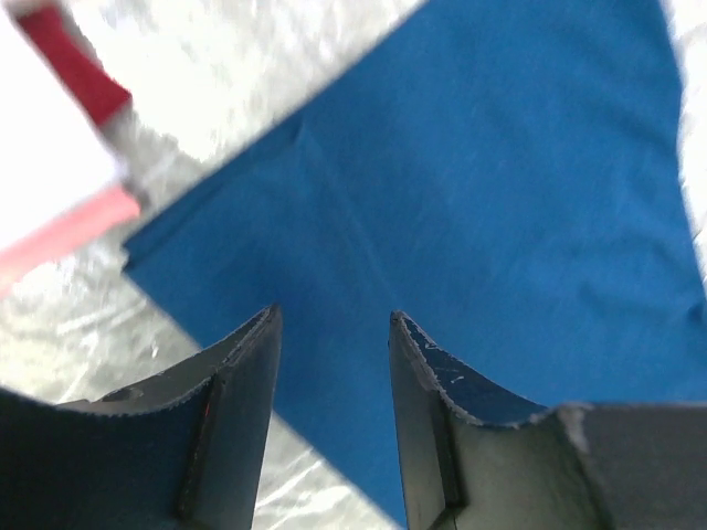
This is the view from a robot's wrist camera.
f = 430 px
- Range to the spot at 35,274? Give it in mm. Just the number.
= 173
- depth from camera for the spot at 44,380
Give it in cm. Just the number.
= 18.3
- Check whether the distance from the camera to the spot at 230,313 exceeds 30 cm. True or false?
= false
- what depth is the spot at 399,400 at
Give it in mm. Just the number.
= 116
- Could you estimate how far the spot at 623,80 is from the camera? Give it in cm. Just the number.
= 28.1
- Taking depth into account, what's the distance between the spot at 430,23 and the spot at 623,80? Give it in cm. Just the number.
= 15.2
